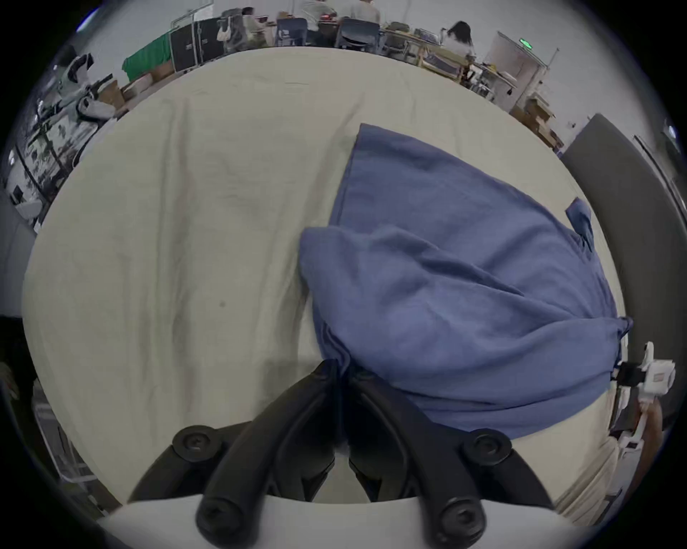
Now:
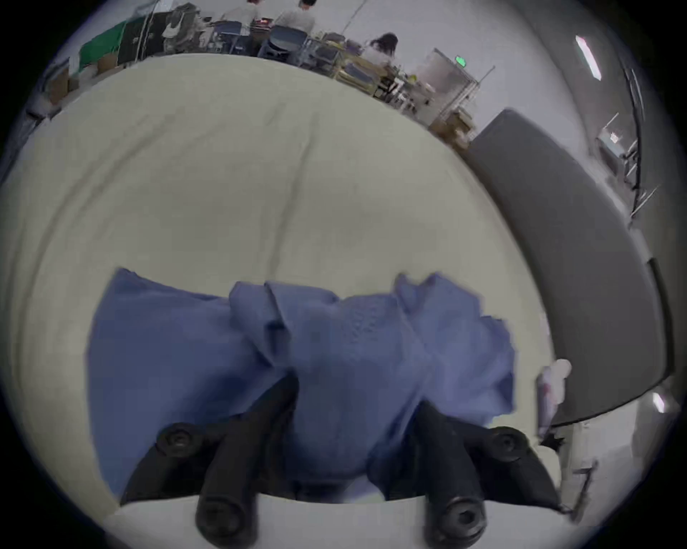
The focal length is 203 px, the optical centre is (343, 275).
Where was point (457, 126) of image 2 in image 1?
[536, 114]
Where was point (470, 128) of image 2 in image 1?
[550, 116]
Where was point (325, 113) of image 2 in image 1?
[495, 137]
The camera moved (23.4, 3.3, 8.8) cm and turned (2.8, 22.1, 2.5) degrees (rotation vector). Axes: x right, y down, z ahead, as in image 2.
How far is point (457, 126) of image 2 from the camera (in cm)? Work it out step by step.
Match in image 1: (536, 114)
Lens distortion: too large to triangulate
Depth by eye ≈ 393.0 cm
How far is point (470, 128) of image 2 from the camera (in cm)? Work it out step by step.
Match in image 1: (550, 116)
Lens distortion: too large to triangulate
Depth by eye ≈ 385.2 cm
